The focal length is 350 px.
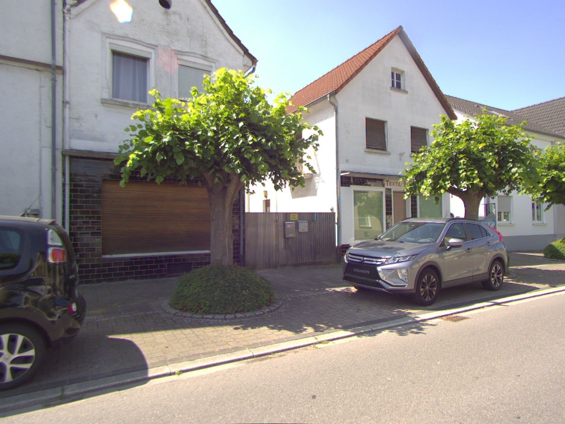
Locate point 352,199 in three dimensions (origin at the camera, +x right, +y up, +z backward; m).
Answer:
(2.62, 0.46, -13.01)

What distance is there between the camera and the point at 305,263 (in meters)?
11.7

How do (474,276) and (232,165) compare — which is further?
(474,276)

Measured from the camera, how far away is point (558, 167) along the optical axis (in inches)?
554

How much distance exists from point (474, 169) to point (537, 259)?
6.75m

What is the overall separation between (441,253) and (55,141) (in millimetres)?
8920

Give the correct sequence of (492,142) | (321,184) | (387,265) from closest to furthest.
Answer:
(387,265), (492,142), (321,184)

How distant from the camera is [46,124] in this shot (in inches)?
313

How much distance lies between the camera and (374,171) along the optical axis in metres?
13.2

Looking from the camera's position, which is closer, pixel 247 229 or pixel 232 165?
pixel 232 165

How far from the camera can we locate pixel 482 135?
9937mm

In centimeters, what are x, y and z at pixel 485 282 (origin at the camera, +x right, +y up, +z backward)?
(470, -157, -816)

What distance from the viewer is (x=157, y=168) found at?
20.3 ft

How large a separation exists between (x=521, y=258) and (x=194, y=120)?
14.1 metres

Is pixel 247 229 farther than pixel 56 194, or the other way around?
pixel 247 229

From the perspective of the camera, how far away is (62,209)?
26.5 feet

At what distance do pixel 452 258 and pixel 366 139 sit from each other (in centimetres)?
744

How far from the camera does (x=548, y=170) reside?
14.0 m

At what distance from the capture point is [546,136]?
809 inches

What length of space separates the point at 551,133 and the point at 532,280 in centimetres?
1520

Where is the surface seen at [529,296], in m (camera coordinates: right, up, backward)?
(5.24, -1.73, -7.49)

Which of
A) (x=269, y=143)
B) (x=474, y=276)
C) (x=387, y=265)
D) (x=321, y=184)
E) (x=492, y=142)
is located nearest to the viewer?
(x=269, y=143)

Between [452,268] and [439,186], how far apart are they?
11.2 feet
